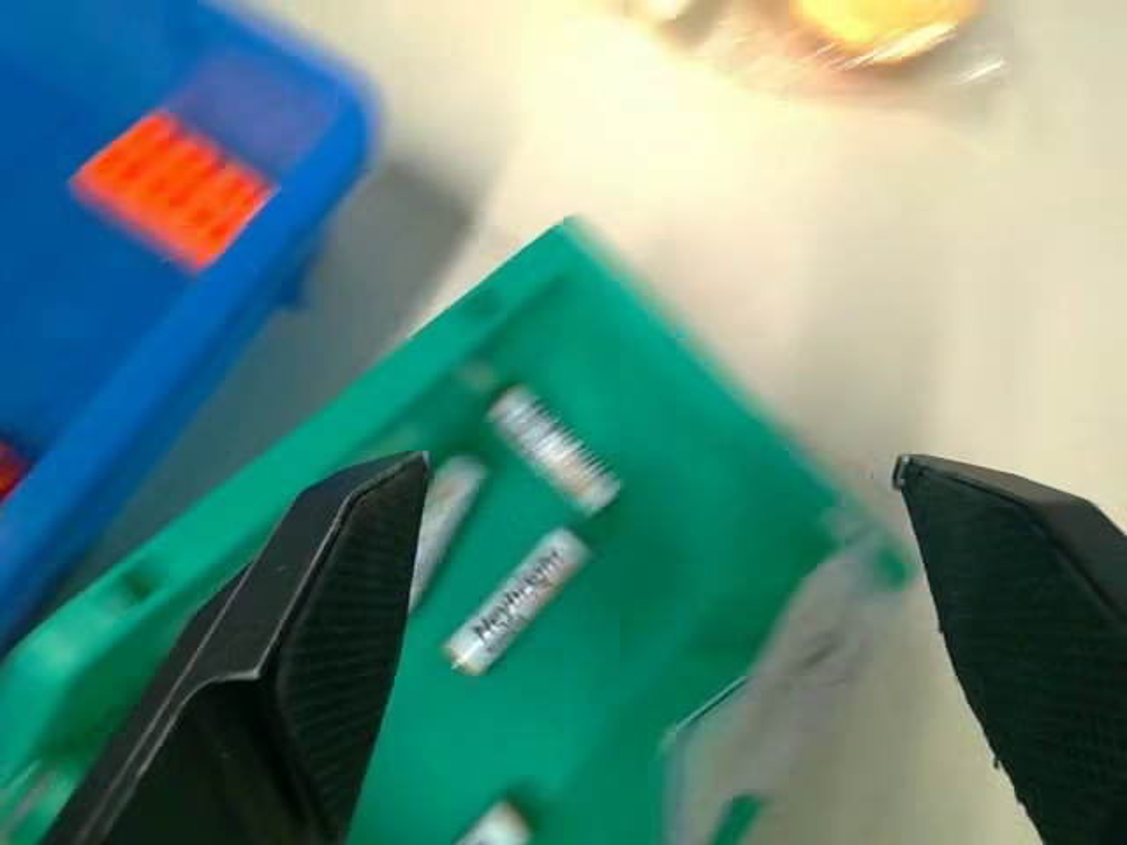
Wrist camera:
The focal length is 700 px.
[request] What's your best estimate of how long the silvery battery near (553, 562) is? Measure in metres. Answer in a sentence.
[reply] In the real world, the longest dimension of the silvery battery near (553, 562) is about 0.051 m.
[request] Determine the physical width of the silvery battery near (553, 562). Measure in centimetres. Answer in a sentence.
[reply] A gripper closing on the silvery battery near (553, 562) needs an opening of about 1.3 cm.
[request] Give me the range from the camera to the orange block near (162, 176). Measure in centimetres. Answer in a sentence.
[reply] The estimated depth of the orange block near (162, 176) from the camera is 20.3 cm.
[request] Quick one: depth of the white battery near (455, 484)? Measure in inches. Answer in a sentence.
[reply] Seen from the camera, the white battery near (455, 484) lies at a depth of 8.3 in.
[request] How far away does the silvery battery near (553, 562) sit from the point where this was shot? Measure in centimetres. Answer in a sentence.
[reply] The silvery battery near (553, 562) is at a depth of 21.5 cm.
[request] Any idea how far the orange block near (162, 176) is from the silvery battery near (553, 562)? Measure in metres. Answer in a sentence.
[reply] The real-world distance between the orange block near (162, 176) and the silvery battery near (553, 562) is approximately 0.163 m.
